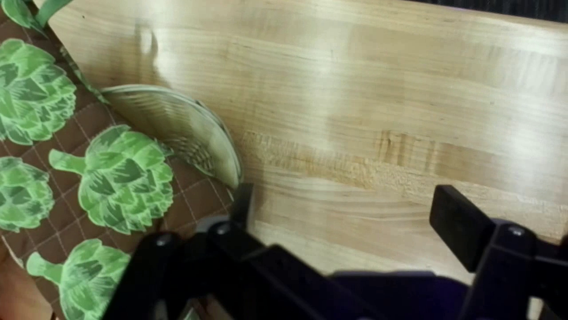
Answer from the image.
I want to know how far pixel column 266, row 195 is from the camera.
The depth is 0.299 metres.
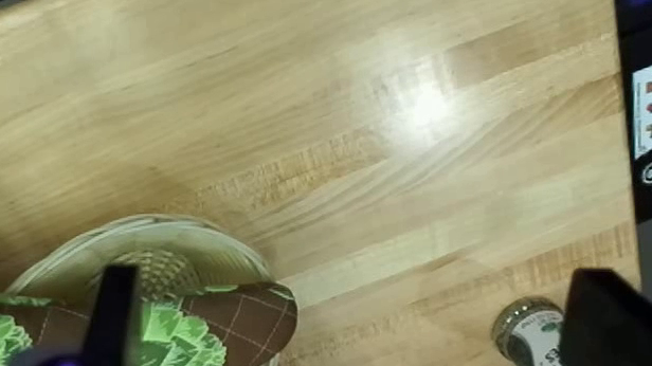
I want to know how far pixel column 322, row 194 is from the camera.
The depth is 0.476 metres.
